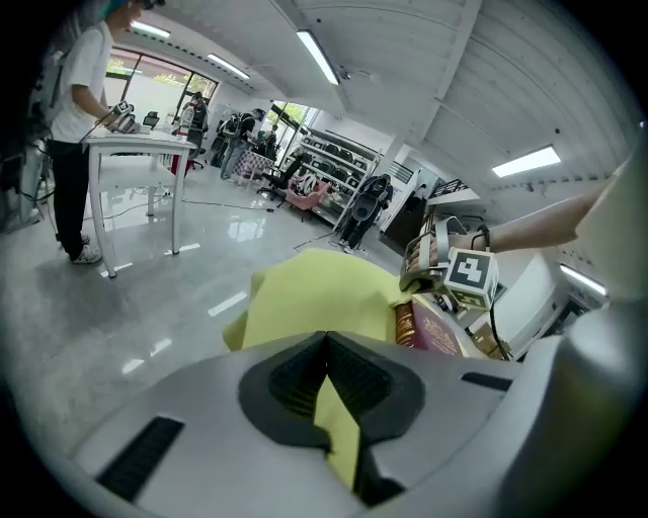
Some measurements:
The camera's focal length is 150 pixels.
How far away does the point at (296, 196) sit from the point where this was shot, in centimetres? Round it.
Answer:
263
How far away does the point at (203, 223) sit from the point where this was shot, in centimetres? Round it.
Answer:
134
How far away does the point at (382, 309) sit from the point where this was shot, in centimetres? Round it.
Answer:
30
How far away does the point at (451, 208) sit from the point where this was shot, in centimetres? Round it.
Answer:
467
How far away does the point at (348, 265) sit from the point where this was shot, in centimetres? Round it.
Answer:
39
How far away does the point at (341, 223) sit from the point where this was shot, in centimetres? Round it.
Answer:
337
